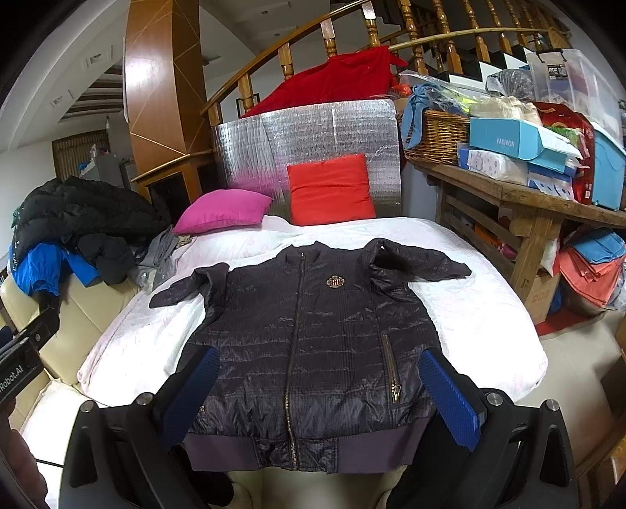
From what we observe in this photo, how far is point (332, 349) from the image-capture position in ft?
1.31

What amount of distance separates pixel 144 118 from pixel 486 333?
160.9cm

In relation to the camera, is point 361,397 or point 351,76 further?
point 351,76

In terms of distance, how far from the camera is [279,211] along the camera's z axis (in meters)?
1.28

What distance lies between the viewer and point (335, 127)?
3.373 ft

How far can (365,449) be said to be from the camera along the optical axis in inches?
11.11

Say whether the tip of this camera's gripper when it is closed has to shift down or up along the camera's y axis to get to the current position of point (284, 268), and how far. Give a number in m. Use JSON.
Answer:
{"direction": "up", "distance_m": 0.055}

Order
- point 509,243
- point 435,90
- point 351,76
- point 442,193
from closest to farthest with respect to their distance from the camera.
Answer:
point 435,90
point 509,243
point 351,76
point 442,193

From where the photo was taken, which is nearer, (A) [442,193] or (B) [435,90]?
(B) [435,90]

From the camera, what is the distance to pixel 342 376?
0.35 meters

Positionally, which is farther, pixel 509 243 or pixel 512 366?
pixel 509 243

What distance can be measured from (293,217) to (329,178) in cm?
26.0

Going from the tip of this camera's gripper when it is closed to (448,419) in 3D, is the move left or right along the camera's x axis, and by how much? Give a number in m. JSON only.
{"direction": "right", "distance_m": 0.051}

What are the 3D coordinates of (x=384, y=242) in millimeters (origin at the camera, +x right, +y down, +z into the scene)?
(140, -68, 486)

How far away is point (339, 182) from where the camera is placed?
107.8 centimetres

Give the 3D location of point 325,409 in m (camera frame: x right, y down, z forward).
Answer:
(0.012, 0.193, 0.310)

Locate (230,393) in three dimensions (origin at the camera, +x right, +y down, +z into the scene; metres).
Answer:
(-0.143, 0.194, 0.344)

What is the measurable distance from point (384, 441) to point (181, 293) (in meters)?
0.63

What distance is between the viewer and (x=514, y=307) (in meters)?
0.42

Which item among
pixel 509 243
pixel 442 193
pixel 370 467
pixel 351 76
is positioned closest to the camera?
pixel 370 467

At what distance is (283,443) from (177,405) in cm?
31.0

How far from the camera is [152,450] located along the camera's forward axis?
0.138ft

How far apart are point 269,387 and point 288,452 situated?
0.11 m

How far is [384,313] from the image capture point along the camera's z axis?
464 millimetres

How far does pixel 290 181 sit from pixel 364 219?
42.3 centimetres

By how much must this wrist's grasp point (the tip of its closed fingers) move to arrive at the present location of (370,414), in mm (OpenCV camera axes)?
(75, 162, 169)

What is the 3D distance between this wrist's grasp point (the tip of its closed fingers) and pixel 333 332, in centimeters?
31.4
